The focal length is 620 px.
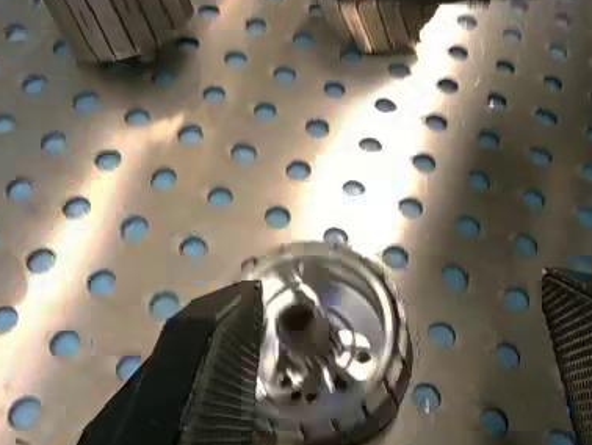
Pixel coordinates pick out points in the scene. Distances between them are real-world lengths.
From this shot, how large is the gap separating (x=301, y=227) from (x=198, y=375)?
0.246 ft

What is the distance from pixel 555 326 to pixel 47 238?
10.9 centimetres

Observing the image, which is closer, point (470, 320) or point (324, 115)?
point (470, 320)

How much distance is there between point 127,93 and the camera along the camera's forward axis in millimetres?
169

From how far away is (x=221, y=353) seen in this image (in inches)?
3.19

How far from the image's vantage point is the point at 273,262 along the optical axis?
128 mm

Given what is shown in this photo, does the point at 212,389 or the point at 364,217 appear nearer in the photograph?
the point at 212,389

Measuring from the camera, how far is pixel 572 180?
0.158 m

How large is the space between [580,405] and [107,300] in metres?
0.095

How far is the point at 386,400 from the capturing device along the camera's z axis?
0.114 meters

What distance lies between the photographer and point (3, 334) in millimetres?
131

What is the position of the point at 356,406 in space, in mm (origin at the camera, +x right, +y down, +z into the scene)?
(11, 33, 111)

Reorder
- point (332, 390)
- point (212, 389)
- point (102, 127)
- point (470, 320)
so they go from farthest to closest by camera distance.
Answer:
point (102, 127) > point (470, 320) > point (332, 390) > point (212, 389)

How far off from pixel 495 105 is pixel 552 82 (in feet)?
0.073

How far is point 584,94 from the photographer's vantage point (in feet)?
0.574

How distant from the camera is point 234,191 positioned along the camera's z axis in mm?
153

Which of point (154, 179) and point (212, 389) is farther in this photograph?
point (154, 179)

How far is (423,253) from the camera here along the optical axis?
0.470 feet

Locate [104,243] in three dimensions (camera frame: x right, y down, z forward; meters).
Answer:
(-0.043, 0.005, 0.144)

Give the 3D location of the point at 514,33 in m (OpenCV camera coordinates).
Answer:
(0.068, -0.058, 0.185)

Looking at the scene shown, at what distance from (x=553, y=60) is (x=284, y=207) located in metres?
0.098

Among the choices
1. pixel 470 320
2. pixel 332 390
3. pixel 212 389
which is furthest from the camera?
pixel 470 320

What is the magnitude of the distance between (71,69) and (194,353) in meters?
0.122
